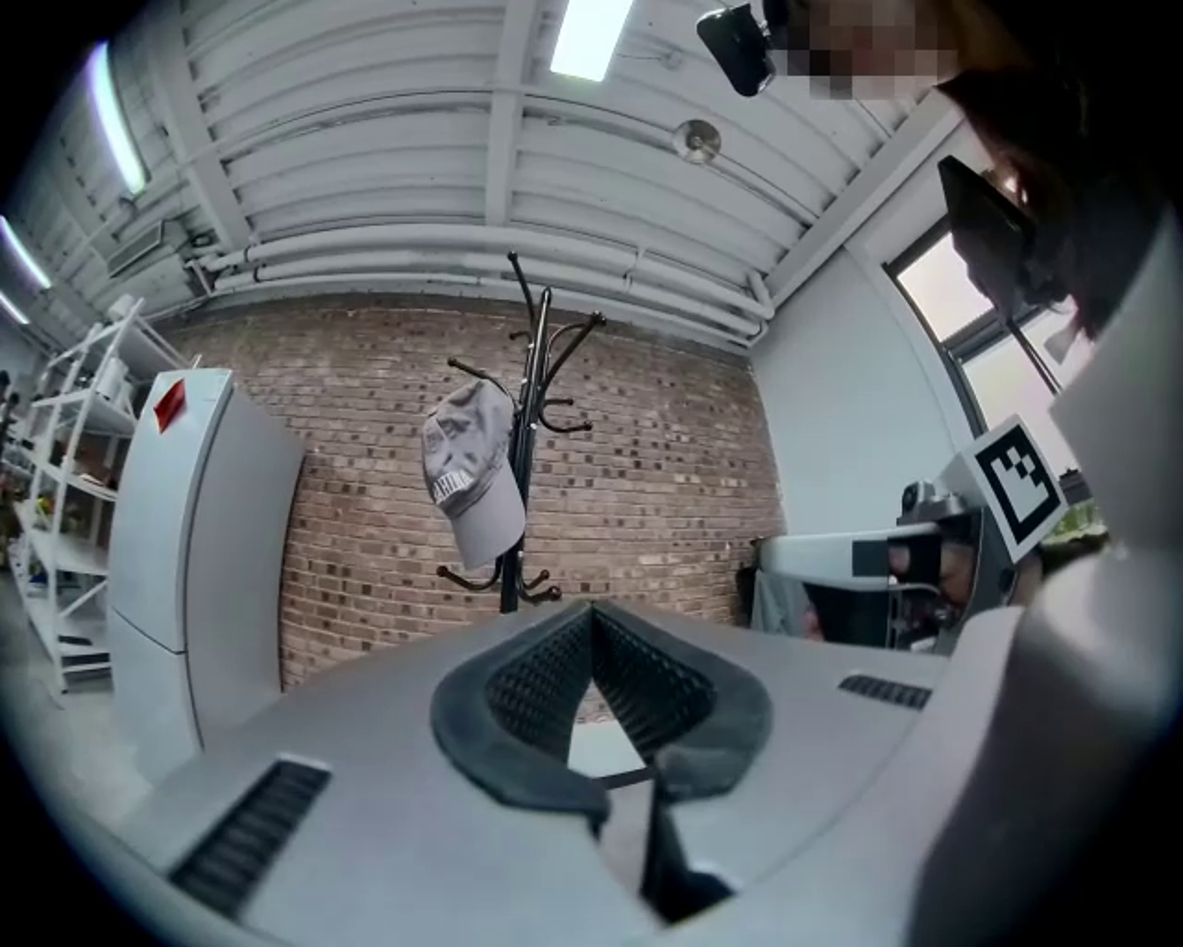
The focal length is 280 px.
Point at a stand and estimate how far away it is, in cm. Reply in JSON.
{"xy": [531, 405], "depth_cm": 54.3}
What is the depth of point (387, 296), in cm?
124.0
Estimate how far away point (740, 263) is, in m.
1.500
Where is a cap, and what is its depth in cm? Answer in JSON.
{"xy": [470, 426], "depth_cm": 38.1}
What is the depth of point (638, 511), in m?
1.326
